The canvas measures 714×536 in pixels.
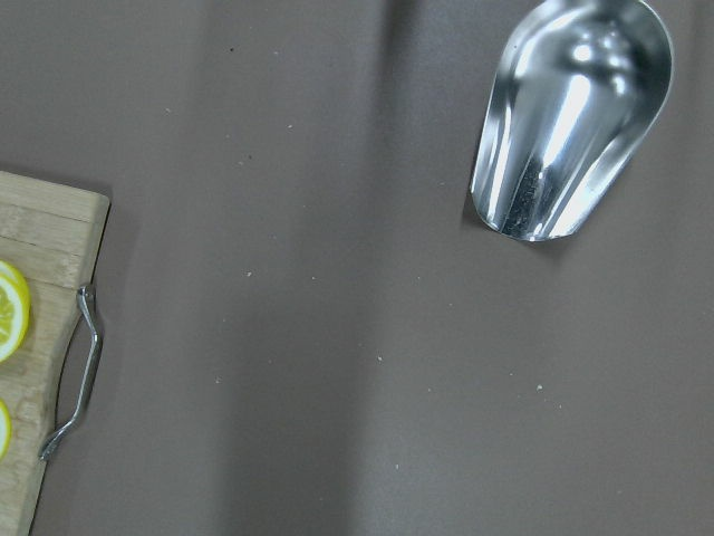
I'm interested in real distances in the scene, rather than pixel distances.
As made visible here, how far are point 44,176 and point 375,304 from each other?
24.8 centimetres

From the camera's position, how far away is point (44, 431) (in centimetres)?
33.9

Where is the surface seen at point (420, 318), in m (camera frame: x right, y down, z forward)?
(0.041, 0.034, 0.339)

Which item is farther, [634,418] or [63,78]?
[63,78]

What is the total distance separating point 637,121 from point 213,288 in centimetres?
28.6

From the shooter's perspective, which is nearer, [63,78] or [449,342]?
[449,342]

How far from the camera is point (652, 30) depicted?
29.4 cm

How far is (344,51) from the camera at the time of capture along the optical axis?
352mm

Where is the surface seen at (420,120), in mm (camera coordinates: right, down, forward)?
(41, -98, 346)

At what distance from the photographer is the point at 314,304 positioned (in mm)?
344

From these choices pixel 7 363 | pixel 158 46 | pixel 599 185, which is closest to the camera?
pixel 599 185

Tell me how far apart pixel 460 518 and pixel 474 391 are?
0.268 ft

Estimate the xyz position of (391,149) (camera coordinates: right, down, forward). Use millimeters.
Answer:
(22, -79, 347)

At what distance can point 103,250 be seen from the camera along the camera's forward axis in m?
0.355

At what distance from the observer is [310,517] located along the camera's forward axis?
33.7 centimetres

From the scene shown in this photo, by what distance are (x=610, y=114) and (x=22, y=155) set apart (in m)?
0.393

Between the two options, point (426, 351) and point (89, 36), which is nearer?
point (426, 351)

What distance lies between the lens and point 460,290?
0.339 metres

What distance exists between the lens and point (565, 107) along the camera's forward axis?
1.039 ft

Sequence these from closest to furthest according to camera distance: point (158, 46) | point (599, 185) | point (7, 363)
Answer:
point (599, 185) → point (7, 363) → point (158, 46)

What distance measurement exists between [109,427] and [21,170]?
0.190 metres

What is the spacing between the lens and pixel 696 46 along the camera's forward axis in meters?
0.337

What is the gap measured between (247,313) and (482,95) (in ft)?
0.704
